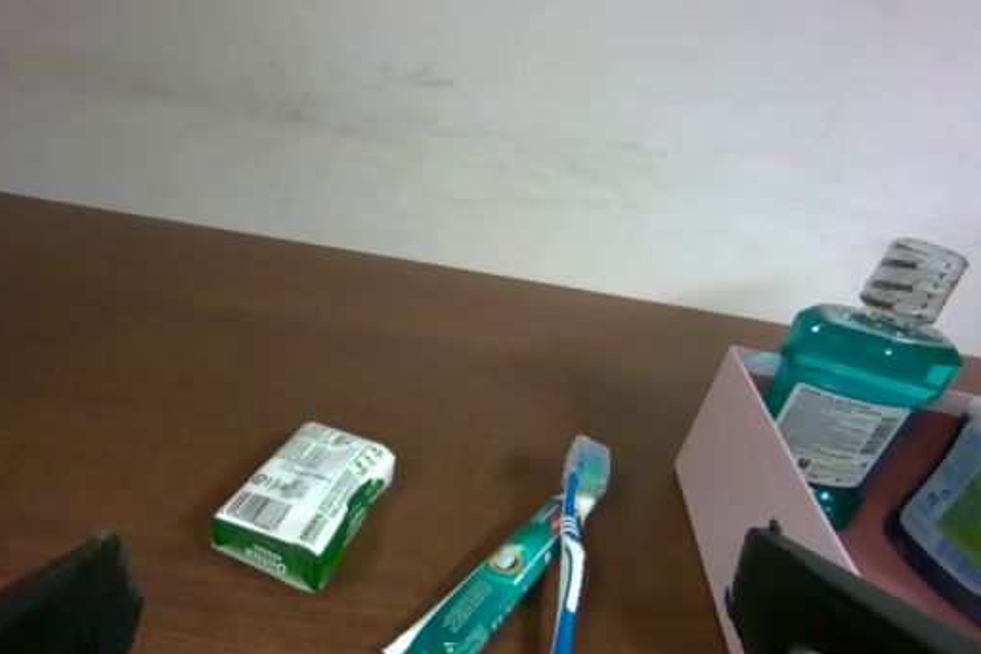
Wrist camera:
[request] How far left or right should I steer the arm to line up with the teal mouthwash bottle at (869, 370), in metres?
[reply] 0.215 m right
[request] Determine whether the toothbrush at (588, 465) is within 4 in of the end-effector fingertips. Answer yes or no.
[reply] No
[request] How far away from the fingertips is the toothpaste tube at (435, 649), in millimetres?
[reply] 187 mm
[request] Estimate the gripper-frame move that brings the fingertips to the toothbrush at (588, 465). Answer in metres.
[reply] 0.082 m right; 0.138 m down; 0.208 m forward
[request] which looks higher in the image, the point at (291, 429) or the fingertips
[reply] The point at (291, 429)
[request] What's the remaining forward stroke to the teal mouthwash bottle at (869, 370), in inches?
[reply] 7.9 in
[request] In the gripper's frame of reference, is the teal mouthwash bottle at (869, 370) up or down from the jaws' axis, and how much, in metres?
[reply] 0.074 m down
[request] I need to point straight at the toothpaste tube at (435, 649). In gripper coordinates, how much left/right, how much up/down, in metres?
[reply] 0.001 m left; 0.154 m down
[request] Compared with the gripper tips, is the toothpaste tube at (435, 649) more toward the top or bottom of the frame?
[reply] Bottom
